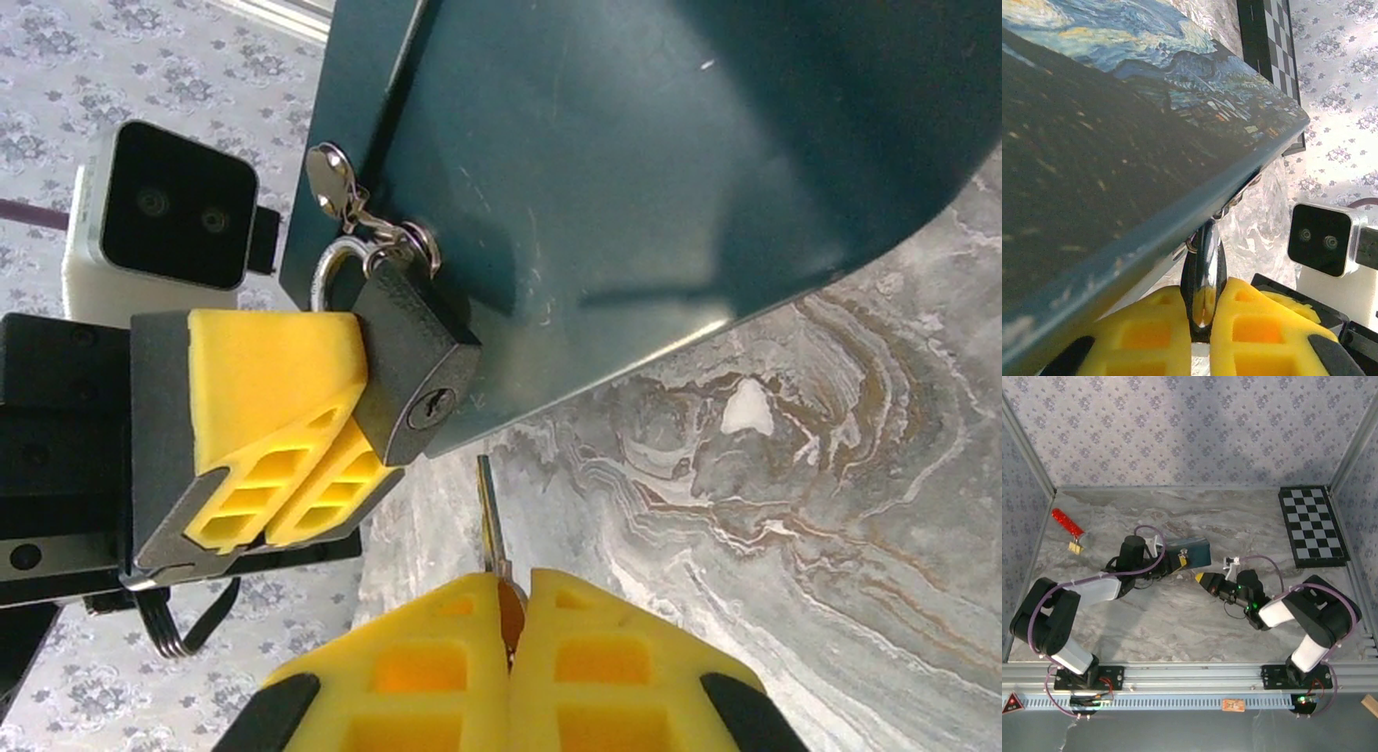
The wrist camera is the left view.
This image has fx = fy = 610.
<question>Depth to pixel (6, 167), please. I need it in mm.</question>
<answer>The z-distance from the camera to pixel (6, 167) is 600 mm.</answer>
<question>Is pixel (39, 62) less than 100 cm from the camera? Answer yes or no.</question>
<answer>yes</answer>
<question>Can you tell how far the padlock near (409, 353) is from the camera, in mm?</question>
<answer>Measured from the camera, the padlock near (409, 353) is 114 mm away.</answer>
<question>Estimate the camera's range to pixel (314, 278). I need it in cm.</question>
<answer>Along the camera's viewing axis, pixel (314, 278) is 14.1 cm out.</answer>
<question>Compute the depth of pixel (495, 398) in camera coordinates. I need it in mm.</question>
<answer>Looking through the camera, pixel (495, 398) is about 127 mm away.</answer>
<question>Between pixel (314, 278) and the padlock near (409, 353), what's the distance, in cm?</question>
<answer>Straight-line distance, pixel (314, 278) to the padlock near (409, 353): 4.2 cm.</answer>
